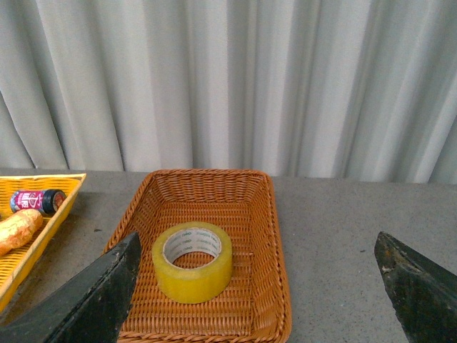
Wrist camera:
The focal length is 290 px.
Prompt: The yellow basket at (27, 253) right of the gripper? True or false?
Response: false

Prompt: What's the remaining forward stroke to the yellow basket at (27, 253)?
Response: Along where the gripper points, the separation between its tips and the yellow basket at (27, 253) is 21.7 centimeters.

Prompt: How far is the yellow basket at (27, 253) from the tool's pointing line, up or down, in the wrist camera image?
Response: On the wrist cam picture, the yellow basket at (27, 253) is away from where the fingers aim, vertically, by 23.0 centimeters down.

